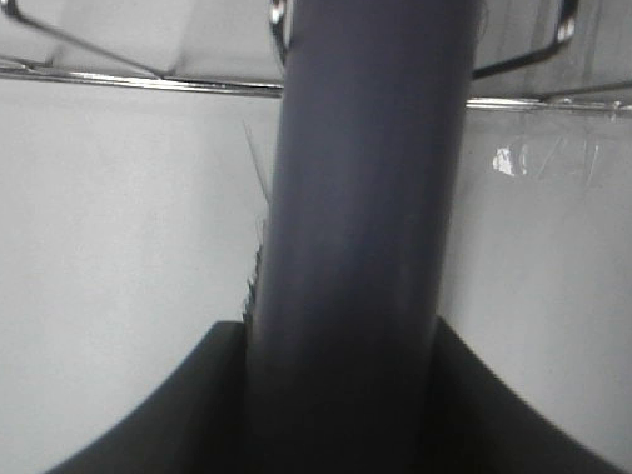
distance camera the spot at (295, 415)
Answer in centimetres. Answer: 9.7 cm
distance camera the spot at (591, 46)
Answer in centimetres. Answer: 17.7 cm
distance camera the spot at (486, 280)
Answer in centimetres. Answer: 19.5 cm
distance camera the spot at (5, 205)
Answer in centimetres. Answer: 19.2 cm
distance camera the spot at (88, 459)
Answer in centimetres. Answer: 7.4 cm
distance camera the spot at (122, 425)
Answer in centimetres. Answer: 8.2 cm
